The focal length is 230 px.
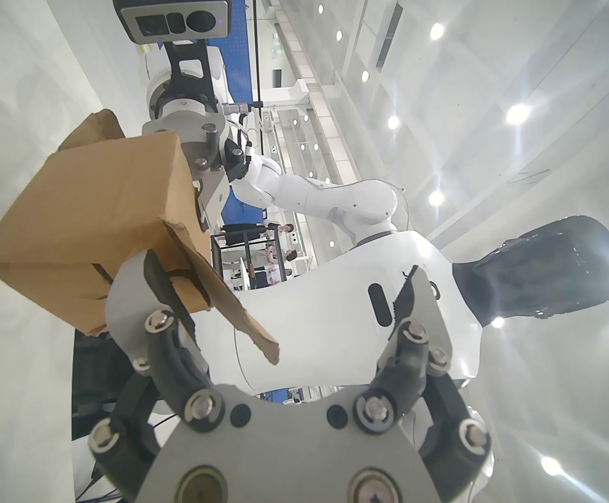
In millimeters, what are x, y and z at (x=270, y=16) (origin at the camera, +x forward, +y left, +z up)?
(5397, 506, 6074)

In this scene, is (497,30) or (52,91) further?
(497,30)

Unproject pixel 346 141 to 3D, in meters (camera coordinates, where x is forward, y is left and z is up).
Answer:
(5.417, -1.341, 2.756)

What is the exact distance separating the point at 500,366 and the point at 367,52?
5924 mm

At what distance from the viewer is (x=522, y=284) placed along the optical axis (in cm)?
38.3

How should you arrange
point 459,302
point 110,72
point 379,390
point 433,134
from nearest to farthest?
1. point 379,390
2. point 459,302
3. point 110,72
4. point 433,134

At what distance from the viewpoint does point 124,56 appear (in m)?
1.798

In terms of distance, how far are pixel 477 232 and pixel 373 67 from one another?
3664 millimetres

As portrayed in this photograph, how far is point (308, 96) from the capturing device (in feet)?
18.965

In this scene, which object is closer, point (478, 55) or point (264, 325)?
point (264, 325)

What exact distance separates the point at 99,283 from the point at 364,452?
0.135 m

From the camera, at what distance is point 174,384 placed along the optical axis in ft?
0.199

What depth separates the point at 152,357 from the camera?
0.069 meters

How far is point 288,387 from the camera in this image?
432mm

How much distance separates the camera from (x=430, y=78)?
3383 mm

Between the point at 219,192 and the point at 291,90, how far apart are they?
23.086ft

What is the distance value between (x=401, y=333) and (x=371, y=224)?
0.465 metres

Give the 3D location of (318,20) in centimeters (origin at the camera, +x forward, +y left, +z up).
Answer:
(515.0, -66.9, 568.9)

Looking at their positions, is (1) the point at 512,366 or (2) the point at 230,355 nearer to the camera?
(2) the point at 230,355

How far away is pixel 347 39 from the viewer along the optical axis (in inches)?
183.55

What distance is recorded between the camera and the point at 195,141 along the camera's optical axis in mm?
171

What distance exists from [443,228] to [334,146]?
3.103m

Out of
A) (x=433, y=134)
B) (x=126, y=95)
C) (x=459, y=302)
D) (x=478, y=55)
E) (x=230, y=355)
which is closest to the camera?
(x=459, y=302)
